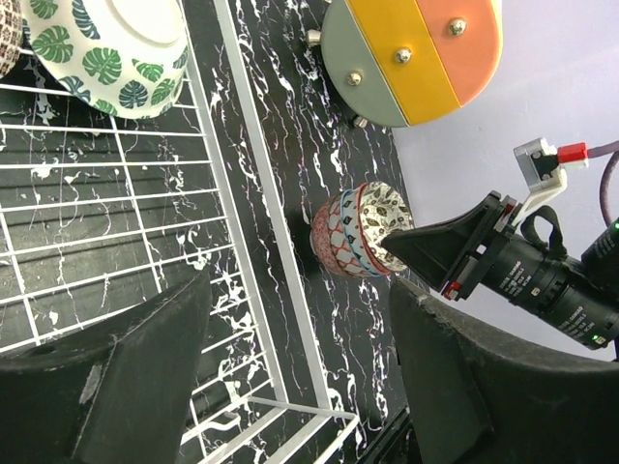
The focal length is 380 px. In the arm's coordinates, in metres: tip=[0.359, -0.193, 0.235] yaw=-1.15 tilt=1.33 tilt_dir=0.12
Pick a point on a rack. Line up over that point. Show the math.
Rack: at (63, 246)
Going straight down, the gripper lands at: (77, 315)
Offset right in the picture ≈ -0.020 m
Offset up in the picture ≈ 0.049 m
Picture right, in the arm's axes = (cos(yaw), sin(yaw)) = (cos(-1.15), sin(-1.15)) = (0.408, -0.913)
Picture up, in the arm's axes = (-sin(yaw), cos(yaw)) = (0.913, 0.408)
Move = offset right × picture right + offset up × picture up = -0.020 × (0.408, -0.913) + 0.049 × (0.913, 0.408) = (0.037, 0.038) m
New position = tip + move = (0.359, -0.193) + (0.037, 0.038) = (0.396, -0.155) m
Distance to move = √(0.037² + 0.038²) = 0.053 m
Lined up before moving (within 0.02 m)? 0.053 ≥ 0.02, so no
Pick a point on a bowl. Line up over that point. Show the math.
Bowl: at (117, 52)
Going straight down, the gripper lands at: (77, 315)
Offset right in the picture ≈ -0.038 m (measured parallel to the ground, though from here the point appears right of the landing spot)
Offset up in the picture ≈ 0.164 m
Picture right, in the arm's axes = (cos(yaw), sin(yaw)) = (cos(-1.15), sin(-1.15)) = (0.408, -0.913)
Picture up, in the arm's axes = (-sin(yaw), cos(yaw)) = (0.913, 0.408)
Move = offset right × picture right + offset up × picture up = -0.038 × (0.408, -0.913) + 0.164 × (0.913, 0.408) = (0.134, 0.102) m
New position = tip + move = (0.359, -0.193) + (0.134, 0.102) = (0.493, -0.091) m
Distance to move = √(0.134² + 0.102²) = 0.168 m
Lined up before moving (within 0.02 m)? 0.168 ≥ 0.02, so no
